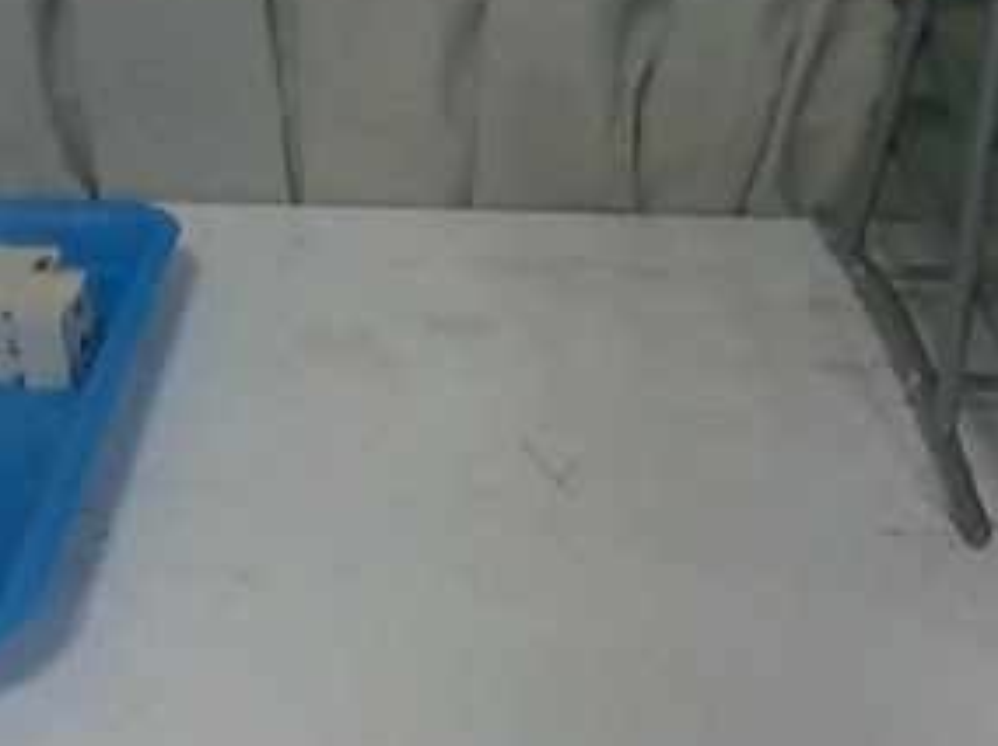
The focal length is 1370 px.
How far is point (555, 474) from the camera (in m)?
0.569
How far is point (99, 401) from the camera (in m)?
0.552
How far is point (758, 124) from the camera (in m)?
0.705
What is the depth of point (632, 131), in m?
0.702
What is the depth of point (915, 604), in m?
0.512
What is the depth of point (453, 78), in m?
0.700
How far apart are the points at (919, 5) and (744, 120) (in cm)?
11.9
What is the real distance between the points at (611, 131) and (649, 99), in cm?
2.5
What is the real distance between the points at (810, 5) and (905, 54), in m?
0.056
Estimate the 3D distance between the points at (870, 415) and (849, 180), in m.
0.149
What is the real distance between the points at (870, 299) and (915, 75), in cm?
10.4
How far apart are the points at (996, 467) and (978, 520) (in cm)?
4.4
